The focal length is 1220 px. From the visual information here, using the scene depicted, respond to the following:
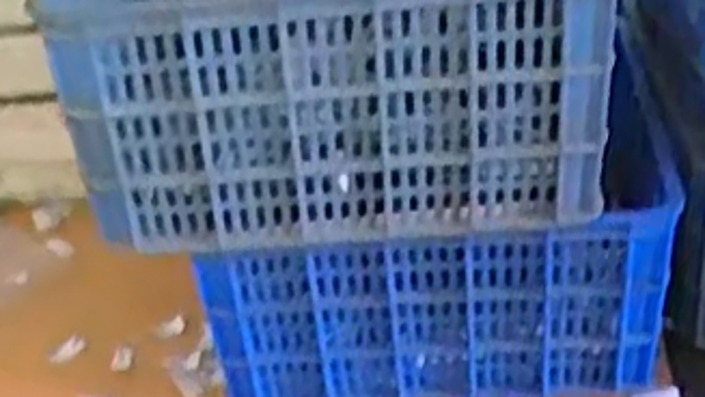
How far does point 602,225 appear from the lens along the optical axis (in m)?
1.092

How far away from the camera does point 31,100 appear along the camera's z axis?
4.575 feet

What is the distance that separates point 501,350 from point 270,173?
33.0 cm

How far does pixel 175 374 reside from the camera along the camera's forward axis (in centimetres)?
131.4

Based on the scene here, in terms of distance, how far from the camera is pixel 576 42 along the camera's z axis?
99.1 cm

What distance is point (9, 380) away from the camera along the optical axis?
1.307 metres

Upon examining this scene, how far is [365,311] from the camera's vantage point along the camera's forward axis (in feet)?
3.856

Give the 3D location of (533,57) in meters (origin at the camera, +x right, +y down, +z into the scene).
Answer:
(0.146, -0.114, 0.995)

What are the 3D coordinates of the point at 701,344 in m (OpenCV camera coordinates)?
(0.361, 0.151, 1.276)

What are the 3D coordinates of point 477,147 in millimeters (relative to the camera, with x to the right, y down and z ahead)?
(105, -43, 1037)

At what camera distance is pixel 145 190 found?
3.408ft

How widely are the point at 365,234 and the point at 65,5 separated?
32.6 centimetres

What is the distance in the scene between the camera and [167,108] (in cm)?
98.4

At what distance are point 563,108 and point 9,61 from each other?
0.650 metres

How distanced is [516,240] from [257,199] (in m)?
0.241

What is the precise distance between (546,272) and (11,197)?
69.9cm

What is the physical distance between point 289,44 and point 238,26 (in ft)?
0.155

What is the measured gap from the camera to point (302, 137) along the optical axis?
3.326 feet
